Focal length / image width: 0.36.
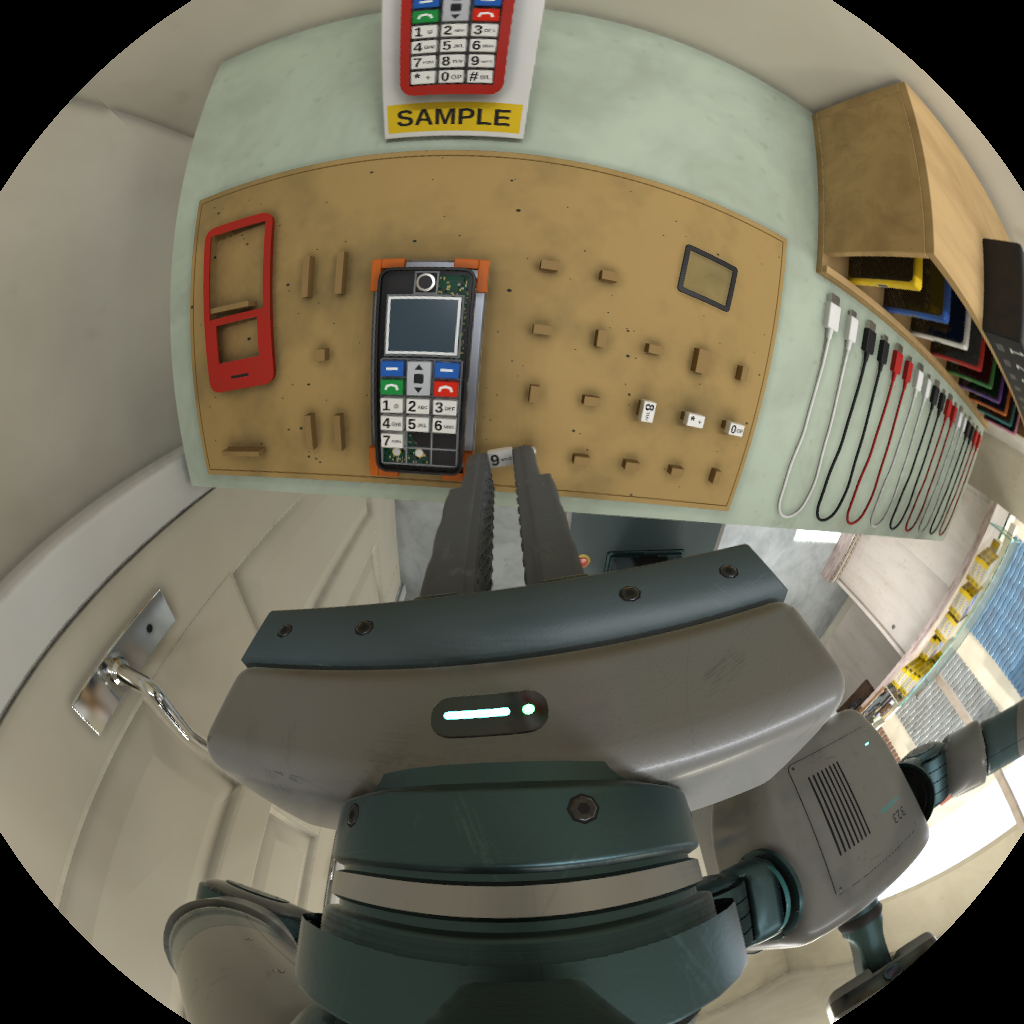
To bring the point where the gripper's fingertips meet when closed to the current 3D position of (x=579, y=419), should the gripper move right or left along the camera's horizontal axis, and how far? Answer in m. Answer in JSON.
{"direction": "right", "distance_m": 0.051}

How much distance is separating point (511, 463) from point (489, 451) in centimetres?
1.4

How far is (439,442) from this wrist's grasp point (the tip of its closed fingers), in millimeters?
45

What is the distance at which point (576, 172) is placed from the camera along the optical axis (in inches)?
6.16

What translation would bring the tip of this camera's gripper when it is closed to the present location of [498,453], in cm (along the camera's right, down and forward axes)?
(-0.2, -0.7, -1.0)

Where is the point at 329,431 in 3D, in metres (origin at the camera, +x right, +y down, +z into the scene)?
(-0.131, -0.058, 0.234)

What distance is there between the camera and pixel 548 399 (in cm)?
23.2

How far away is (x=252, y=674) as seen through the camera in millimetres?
62

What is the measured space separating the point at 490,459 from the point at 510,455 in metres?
0.011

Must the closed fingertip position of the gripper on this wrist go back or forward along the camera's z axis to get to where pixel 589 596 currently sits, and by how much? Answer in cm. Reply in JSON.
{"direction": "back", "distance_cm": 13.3}

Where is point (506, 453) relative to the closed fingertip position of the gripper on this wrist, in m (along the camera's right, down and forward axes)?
(0.002, -0.007, -0.009)

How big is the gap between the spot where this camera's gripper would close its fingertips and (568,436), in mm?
64

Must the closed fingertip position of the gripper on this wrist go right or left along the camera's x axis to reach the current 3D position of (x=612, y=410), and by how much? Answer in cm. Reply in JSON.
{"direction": "right", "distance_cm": 7.4}

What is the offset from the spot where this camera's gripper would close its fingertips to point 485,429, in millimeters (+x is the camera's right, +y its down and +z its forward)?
(-13, -31, 33)

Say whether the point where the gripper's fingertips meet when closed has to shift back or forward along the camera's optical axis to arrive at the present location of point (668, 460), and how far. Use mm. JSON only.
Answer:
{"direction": "forward", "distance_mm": 48}

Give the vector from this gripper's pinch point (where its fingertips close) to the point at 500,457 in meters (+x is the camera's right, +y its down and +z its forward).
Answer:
(-0.001, -0.005, -0.008)

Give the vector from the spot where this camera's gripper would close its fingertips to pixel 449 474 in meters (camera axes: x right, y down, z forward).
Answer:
(-0.034, 0.001, 0.018)

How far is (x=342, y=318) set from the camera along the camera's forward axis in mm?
198

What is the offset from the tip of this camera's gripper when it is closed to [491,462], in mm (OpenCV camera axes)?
(-6, -3, -7)
